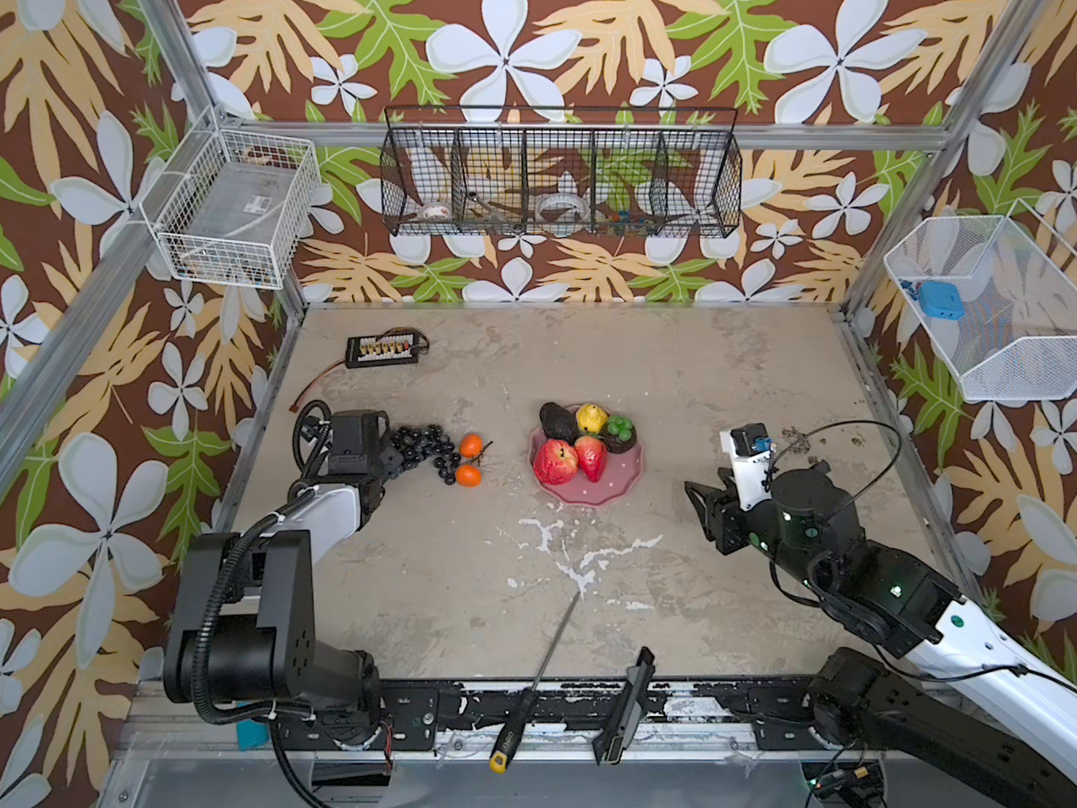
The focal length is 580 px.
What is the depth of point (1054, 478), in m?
0.76
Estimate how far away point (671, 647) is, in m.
0.81
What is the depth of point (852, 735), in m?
0.68
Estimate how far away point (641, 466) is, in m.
0.97
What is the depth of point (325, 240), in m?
1.13
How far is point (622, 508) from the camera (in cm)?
94.5
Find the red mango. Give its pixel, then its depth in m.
(591, 454), 0.935 m
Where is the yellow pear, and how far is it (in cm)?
(592, 418), 98.6 cm
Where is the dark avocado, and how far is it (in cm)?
(556, 423), 97.4 cm
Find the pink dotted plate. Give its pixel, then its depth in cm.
(622, 470), 97.0 cm
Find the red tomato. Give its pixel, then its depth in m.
(553, 461), 0.907 m
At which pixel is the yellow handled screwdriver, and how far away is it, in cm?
(521, 709), 75.3 cm
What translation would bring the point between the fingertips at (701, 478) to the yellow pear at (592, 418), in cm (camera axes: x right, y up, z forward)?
-12.2, 5.6, 23.5
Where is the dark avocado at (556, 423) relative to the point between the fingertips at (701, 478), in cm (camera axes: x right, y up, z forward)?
-18.4, 4.9, 22.3
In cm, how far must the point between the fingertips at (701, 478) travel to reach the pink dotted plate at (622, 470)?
23.2
